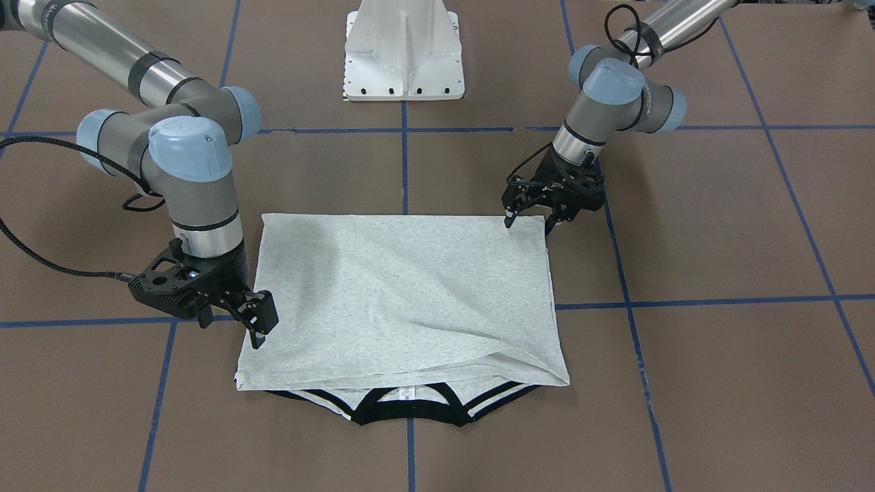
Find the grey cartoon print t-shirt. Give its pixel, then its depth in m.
(384, 318), 0.809 m
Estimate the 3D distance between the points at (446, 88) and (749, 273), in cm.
71.1
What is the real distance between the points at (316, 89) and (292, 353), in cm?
57.9
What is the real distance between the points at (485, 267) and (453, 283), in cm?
7.0
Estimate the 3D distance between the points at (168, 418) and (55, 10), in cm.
61.4
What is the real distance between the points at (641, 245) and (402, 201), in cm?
47.3
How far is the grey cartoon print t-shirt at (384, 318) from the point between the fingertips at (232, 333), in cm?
23.9
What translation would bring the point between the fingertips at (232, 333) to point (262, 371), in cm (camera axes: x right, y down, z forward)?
2.2, 7.0, 5.7
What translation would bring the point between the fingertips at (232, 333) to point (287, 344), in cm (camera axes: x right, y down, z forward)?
5.2, 3.3, 9.1
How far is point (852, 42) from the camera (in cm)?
117.8
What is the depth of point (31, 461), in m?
0.712
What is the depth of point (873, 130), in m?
1.066
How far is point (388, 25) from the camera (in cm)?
94.4
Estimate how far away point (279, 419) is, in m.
0.753
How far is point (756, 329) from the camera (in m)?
0.850
